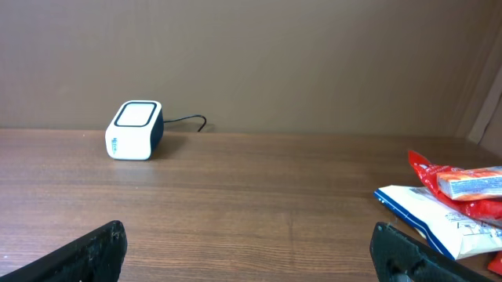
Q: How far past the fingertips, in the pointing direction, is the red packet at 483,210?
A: 16.0 cm
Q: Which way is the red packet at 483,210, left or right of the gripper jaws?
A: right
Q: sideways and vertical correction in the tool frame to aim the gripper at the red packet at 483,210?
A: right by 26.8 cm / down by 12.2 cm
